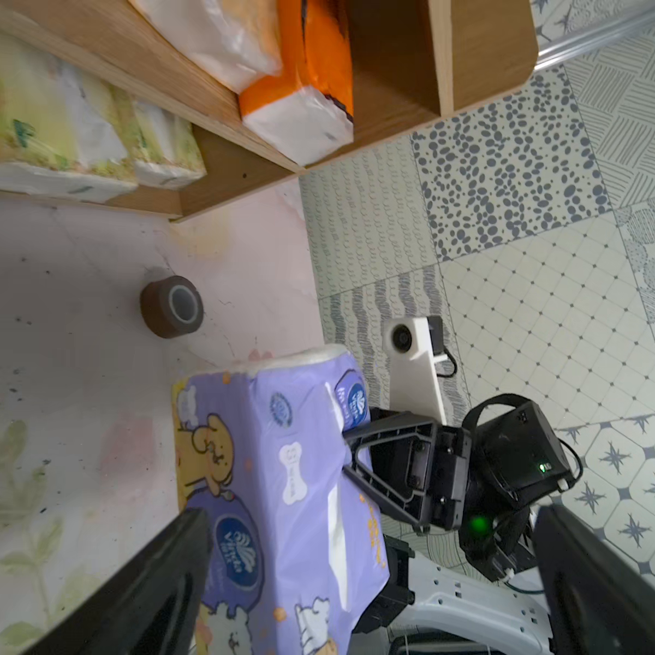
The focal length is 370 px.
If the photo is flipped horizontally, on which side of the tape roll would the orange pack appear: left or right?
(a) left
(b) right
a
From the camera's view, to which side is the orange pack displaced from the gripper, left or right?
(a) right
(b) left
b
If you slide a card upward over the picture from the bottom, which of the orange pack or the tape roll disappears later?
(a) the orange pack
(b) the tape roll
a
